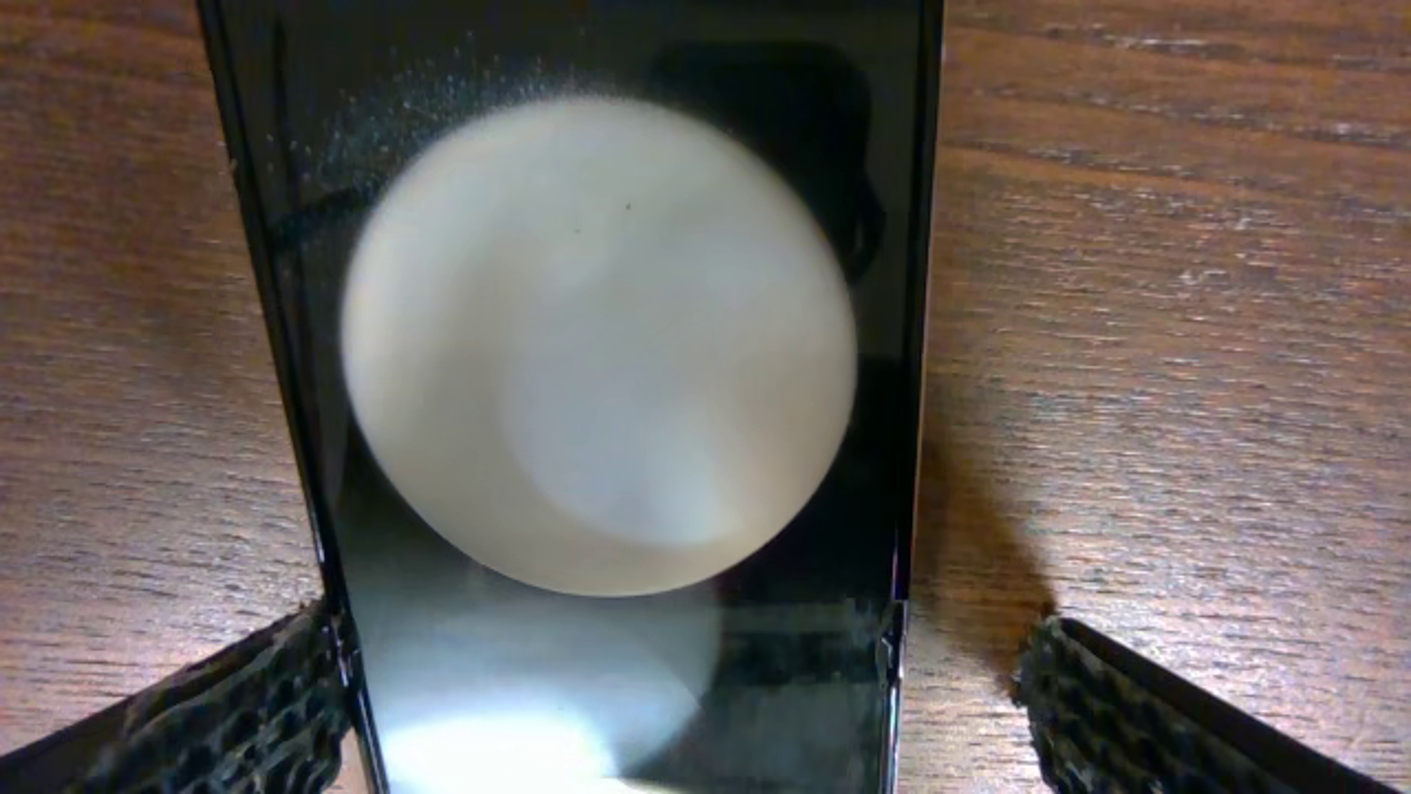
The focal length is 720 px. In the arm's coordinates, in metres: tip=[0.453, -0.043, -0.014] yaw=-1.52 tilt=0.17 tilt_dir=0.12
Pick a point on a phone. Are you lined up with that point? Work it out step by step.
Phone: at (717, 684)
Where the gripper would land: (699, 651)
Offset right in the picture: about 0.002 m
Offset up in the picture: about -0.002 m
Picture right, in the arm's axes = (cos(yaw), sin(yaw)) = (cos(-1.52), sin(-1.52)) = (0.051, -0.999)
Picture up, in the arm's axes = (-sin(yaw), cos(yaw)) = (0.999, 0.051)
Move = offset right * picture right + offset up * picture up = 0.002 * (0.051, -0.999) + (-0.002) * (0.999, 0.051) = (-0.002, -0.002) m
New position = tip + move = (0.453, -0.043) + (-0.002, -0.002) = (0.451, -0.045) m
Distance to move = sqrt((-0.002)^2 + (-0.002)^2) = 0.003 m
Lined up (within 0.02 m)? 0.003 < 0.02, so yes
